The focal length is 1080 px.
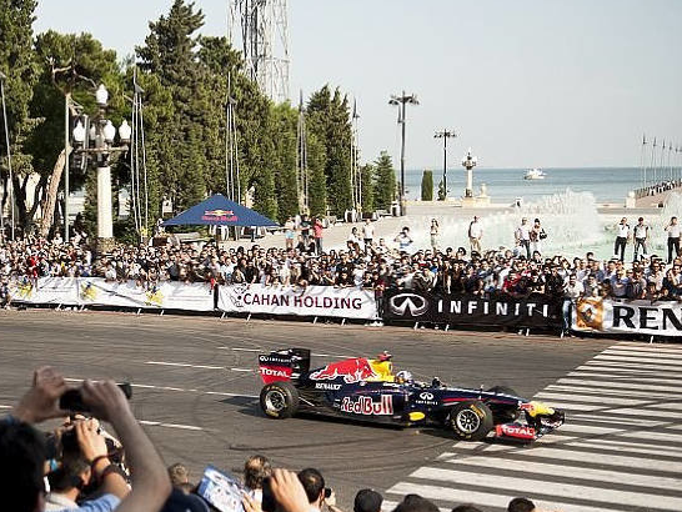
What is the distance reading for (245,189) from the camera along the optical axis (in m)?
75.0

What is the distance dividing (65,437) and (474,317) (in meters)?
22.8

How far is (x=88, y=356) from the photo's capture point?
2531 centimetres

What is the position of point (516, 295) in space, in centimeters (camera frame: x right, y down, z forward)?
(480, 109, 3025)

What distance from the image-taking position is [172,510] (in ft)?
11.8

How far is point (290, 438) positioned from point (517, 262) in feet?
53.3

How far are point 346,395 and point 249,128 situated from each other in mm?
57707

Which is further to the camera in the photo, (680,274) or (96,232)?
(96,232)

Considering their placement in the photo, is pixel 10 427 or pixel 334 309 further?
pixel 334 309

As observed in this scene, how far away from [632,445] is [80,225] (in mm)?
48686

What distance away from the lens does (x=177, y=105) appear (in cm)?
6818

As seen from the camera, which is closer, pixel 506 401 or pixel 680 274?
pixel 506 401

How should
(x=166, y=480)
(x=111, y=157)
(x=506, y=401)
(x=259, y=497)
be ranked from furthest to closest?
(x=111, y=157)
(x=506, y=401)
(x=259, y=497)
(x=166, y=480)

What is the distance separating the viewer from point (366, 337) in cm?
2919

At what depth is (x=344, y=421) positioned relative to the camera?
19097mm

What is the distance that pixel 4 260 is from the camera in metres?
37.8

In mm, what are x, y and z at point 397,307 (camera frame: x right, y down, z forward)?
(1621, 1497, 31344)

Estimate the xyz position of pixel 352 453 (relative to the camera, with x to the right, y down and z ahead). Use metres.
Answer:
(0.18, 3.07, 16.73)

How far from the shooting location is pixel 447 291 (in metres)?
30.9

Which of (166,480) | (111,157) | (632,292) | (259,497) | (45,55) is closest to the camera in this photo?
(166,480)

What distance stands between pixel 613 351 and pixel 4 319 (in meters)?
17.8

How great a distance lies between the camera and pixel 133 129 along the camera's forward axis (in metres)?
55.8

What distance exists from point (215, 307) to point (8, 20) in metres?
29.2
